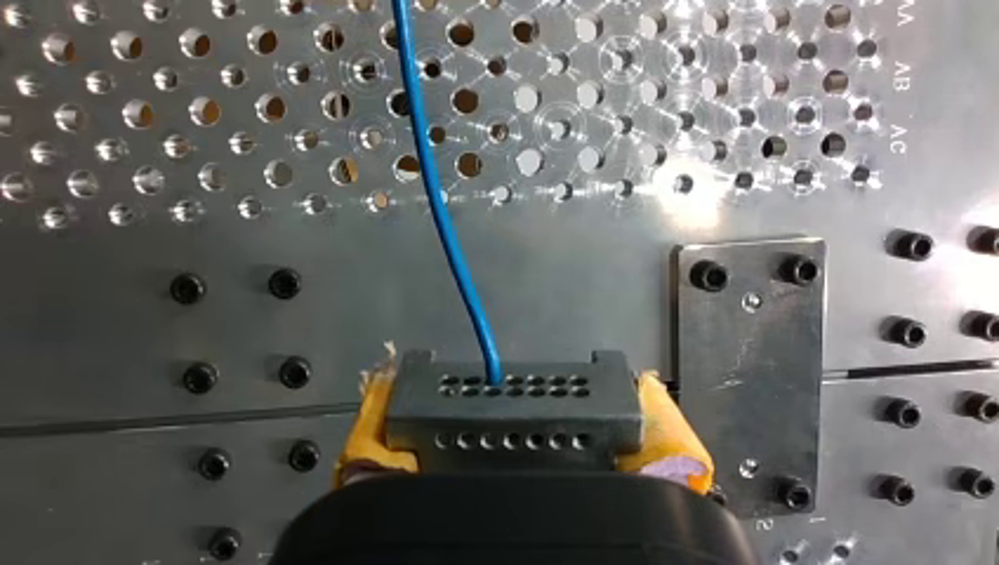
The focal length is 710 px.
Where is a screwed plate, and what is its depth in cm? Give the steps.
Pixel: (748, 363)
Edges: (749, 241), (749, 516)
Span in pixels = 516 - 241 = 275 px
Actual span: about 10.0 cm
Distance = focal length * actual span / span in pixels = 710 * 10.0 / 275 = 25.8 cm
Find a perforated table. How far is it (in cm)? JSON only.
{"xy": [142, 116], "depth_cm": 21.9}
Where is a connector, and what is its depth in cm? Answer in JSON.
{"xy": [514, 408], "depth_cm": 11.3}
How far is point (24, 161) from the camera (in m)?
0.219
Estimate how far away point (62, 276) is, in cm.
22.7
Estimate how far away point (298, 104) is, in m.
0.221
